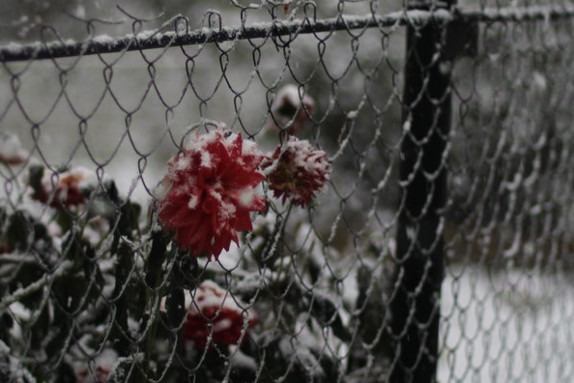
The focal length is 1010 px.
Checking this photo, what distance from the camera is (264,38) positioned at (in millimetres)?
1178

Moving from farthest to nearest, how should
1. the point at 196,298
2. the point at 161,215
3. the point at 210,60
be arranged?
the point at 210,60
the point at 196,298
the point at 161,215

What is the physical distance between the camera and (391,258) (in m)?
1.50

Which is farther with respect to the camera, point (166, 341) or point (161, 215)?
point (166, 341)

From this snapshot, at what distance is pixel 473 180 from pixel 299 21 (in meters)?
0.67

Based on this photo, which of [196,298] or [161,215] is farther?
[196,298]

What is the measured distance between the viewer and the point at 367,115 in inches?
198

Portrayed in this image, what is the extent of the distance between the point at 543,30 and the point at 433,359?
651mm

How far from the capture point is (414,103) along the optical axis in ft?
4.88

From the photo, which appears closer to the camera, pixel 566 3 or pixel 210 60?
pixel 566 3

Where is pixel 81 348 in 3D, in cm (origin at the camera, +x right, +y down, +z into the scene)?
(-26, 20, 128)

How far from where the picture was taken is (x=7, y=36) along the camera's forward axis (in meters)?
11.4

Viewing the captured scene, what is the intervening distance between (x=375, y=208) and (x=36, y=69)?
24.0ft

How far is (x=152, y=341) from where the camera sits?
1.17m

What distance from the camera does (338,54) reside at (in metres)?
5.07

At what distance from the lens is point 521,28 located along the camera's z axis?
2244mm

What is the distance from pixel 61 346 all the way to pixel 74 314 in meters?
0.27

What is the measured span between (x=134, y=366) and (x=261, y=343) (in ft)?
1.07

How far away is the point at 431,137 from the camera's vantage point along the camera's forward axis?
4.91 ft

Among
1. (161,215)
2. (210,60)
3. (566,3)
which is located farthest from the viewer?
(210,60)

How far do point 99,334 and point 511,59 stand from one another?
1.04m

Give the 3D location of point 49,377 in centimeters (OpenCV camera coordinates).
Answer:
(-28, 22, 117)

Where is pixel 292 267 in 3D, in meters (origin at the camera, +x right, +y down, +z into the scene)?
(0.01, 0.11, 1.44)
